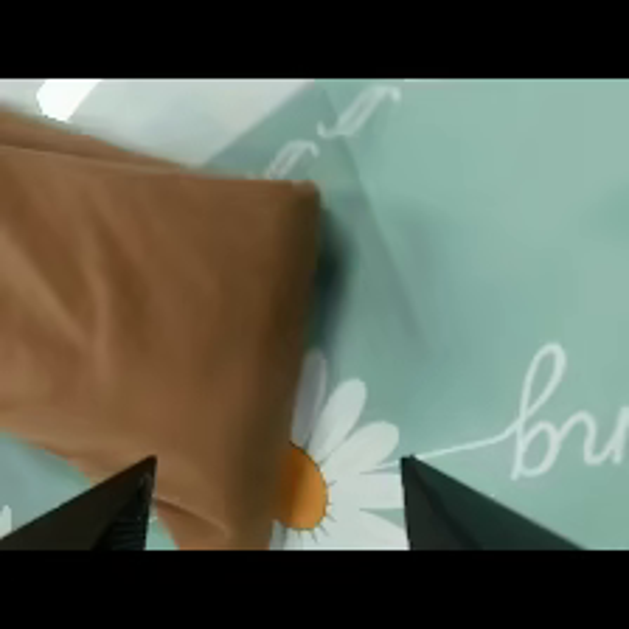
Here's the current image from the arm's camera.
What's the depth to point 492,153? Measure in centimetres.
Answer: Around 19.4 cm
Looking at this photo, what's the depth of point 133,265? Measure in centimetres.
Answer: Around 27.7 cm
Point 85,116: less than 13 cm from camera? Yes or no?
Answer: No
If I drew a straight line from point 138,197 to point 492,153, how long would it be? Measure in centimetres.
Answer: Around 14.3 cm
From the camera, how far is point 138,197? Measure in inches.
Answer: Around 10.5 in
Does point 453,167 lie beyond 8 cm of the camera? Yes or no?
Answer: Yes
